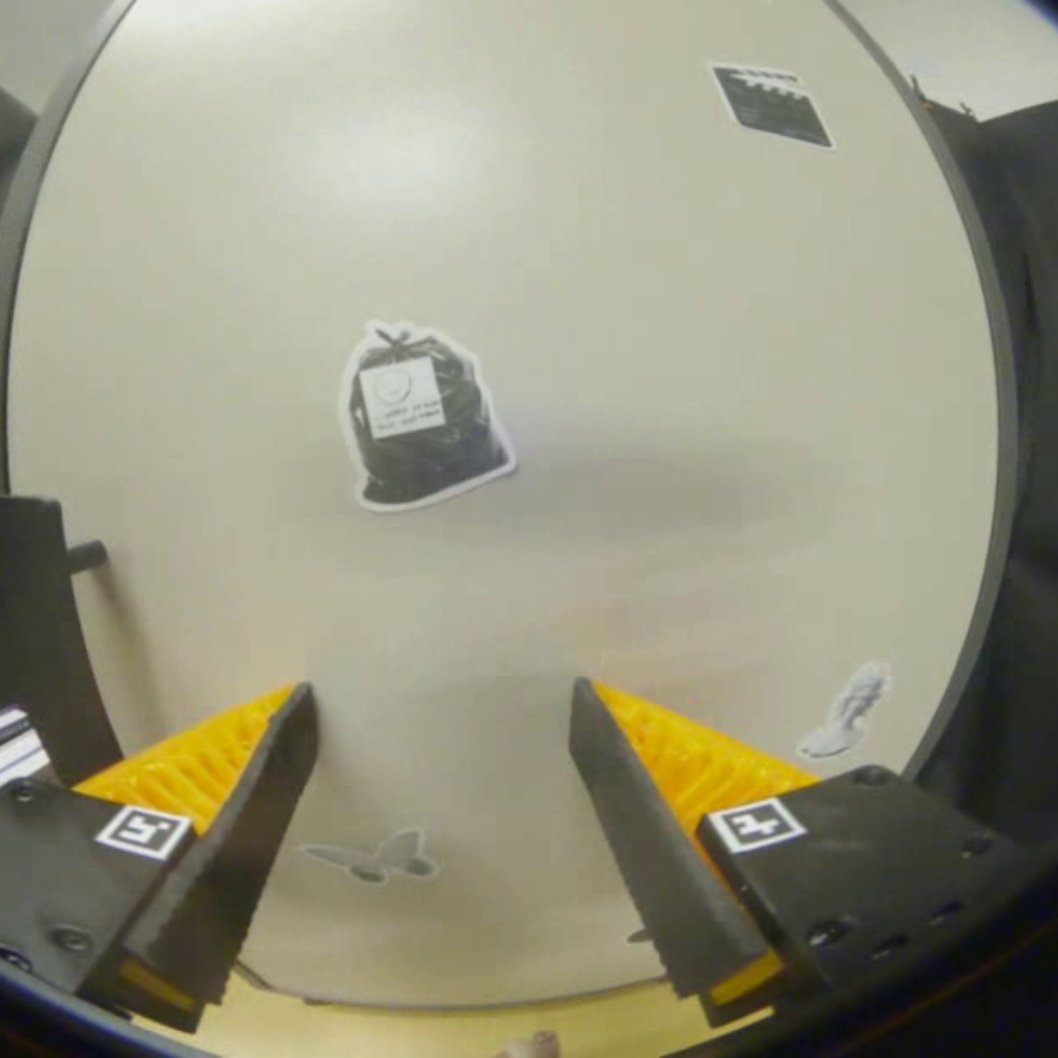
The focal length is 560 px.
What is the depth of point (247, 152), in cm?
13.8
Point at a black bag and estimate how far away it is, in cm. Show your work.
Location: (437, 455)
Endpoints: (353, 428), (477, 385)
Apparent span = √((477 - 353)² + (428 - 385)²) = 131 px
Actual span ≈ 3.4 cm
Depth = focal length × actual span / apparent span = 560 × 3.4 / 131 = 14.5 cm
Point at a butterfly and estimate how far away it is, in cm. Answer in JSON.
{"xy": [392, 859], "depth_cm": 14.1}
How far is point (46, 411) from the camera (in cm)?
13.7
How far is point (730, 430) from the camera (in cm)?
14.2
